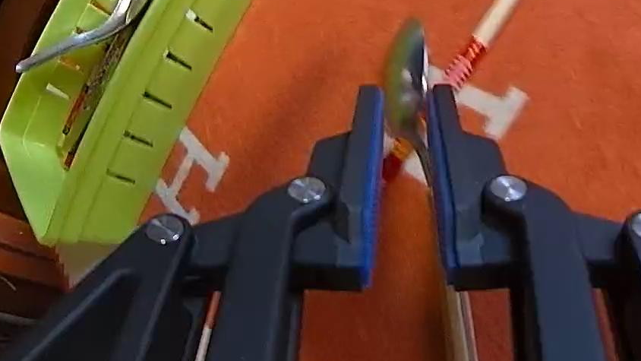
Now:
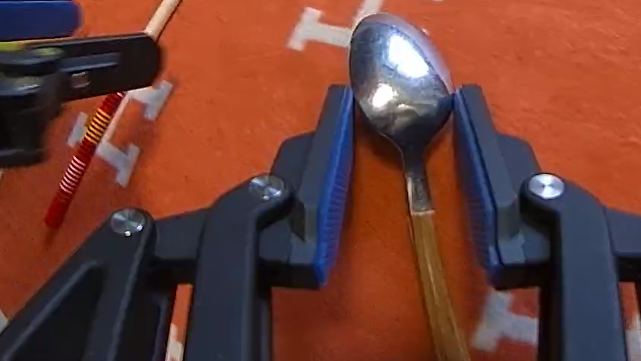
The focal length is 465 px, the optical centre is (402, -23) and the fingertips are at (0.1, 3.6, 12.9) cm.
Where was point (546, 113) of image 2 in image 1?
out of view
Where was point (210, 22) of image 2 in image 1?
[572, 19]
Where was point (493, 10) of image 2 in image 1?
out of view
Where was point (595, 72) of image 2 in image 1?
out of view
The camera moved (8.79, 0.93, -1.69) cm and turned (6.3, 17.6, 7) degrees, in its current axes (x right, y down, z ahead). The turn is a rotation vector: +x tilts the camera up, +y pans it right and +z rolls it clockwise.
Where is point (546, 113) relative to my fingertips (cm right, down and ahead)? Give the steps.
Same point in image 1: out of view, so can't triangulate
Depth ≈ 12.3 cm
Right of the camera ≈ 4.1 cm
Down from the camera ≈ 3.8 cm
Offset = (right, down, depth) - fingertips = (4.1, 3.8, 12.3) - (0.1, 3.6, 12.9) = (4.0, 0.2, -0.6) cm
Between the fingers? maybe
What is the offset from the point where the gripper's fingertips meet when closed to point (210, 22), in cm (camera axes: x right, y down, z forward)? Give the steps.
Same point in image 1: (572, 19)
Lens distortion: too large to triangulate
Depth ≈ 17.2 cm
Right of the camera ≈ -7.5 cm
Down from the camera ≈ 1.8 cm
Offset = (right, down, depth) - fingertips = (-7.5, 1.8, 17.2) - (0.1, 3.6, 12.9) = (-7.6, -1.8, 4.3) cm
Between the fingers? no
